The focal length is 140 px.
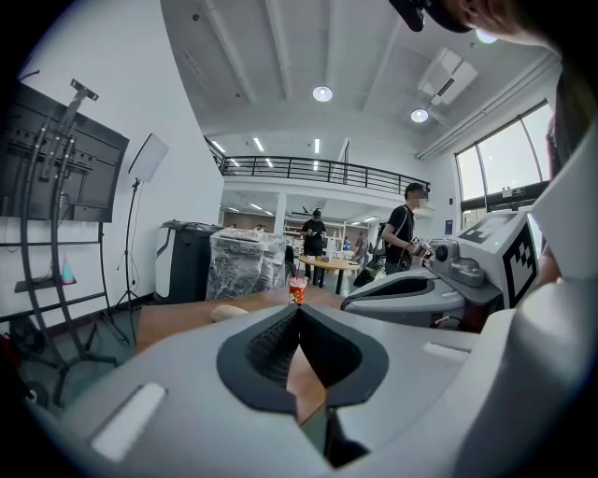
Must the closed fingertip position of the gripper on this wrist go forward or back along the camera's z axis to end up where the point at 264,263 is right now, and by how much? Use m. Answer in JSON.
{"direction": "forward", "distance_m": 0.820}

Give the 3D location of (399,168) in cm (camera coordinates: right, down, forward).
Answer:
(367.4, -249.6, 421.2)

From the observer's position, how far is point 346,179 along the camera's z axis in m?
4.03

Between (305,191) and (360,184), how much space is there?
1816 mm

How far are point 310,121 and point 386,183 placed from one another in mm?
3357

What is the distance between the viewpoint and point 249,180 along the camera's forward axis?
4.20m

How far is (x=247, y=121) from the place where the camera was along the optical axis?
14.012 feet

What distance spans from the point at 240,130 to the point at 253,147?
1.05 meters

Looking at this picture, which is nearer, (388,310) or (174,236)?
(388,310)

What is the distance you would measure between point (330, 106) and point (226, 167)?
14.043 ft

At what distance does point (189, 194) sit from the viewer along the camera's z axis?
1687 mm

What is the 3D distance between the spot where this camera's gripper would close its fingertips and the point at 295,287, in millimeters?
549

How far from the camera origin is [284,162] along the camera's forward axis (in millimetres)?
4303

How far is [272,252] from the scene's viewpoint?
3.152 ft

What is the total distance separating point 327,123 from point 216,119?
432.0 centimetres

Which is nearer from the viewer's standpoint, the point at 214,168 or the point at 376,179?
the point at 214,168

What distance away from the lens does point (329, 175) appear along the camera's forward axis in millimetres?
4193

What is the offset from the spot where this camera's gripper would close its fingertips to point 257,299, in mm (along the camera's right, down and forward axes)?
(-215, 262, 551)

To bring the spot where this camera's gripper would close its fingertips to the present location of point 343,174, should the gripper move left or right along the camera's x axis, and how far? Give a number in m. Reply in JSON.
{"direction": "right", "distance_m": 1.440}

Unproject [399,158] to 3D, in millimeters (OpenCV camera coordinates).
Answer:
(3746, -2927, 4191)

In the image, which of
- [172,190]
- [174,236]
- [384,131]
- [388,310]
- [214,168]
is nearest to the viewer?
[388,310]

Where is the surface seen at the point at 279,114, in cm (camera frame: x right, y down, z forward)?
(-67.1, -438.5, 408.6)

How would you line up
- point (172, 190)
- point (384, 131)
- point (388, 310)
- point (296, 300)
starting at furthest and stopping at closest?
point (384, 131)
point (172, 190)
point (296, 300)
point (388, 310)

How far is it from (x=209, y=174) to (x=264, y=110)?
4010 millimetres

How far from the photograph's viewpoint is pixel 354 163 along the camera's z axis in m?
4.47

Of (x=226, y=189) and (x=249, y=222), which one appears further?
(x=249, y=222)

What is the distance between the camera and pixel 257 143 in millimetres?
5103
